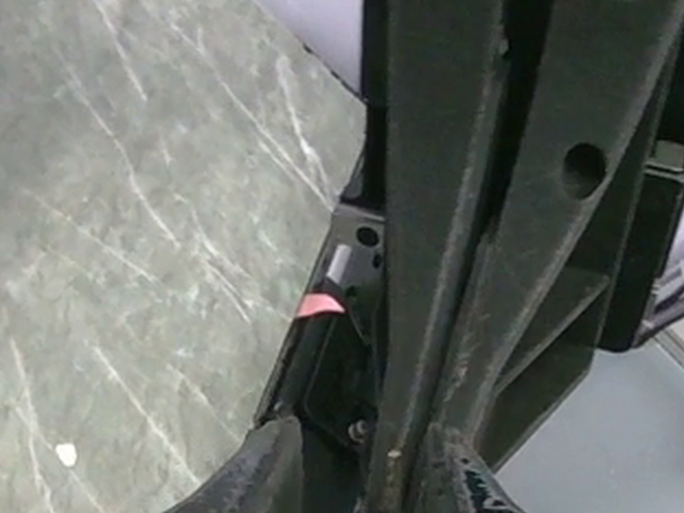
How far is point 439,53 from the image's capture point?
0.166m

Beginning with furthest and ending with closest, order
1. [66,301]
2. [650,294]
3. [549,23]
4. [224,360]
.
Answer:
[224,360] > [66,301] > [650,294] > [549,23]

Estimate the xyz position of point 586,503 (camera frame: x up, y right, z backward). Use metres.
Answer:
(-0.175, 0.174, -0.650)

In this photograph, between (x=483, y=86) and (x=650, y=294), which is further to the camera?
(x=650, y=294)

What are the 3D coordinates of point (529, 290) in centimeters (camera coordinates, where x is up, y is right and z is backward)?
(-0.6, 3.3, -16.4)

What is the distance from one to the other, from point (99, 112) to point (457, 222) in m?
0.407

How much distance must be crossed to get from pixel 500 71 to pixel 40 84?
401 millimetres

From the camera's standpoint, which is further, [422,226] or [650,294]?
[650,294]

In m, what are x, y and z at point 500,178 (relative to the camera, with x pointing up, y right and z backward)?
(0.014, 0.029, -0.173)

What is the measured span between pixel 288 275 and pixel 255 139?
0.106m

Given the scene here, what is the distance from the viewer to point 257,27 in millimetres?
708

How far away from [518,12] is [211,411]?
335 mm

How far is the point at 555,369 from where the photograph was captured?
0.203 m

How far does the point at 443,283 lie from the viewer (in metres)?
0.167

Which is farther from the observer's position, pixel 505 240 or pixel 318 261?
pixel 318 261

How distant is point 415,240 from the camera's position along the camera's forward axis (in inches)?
6.64

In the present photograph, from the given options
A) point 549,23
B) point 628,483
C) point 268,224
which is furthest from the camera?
point 628,483

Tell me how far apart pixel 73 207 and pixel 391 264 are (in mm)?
344

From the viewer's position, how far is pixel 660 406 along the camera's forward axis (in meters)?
0.820

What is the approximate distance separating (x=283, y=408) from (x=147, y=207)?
0.429 feet

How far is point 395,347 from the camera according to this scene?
0.167m

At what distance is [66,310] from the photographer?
0.443m

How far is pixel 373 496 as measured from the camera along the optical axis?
0.165 m
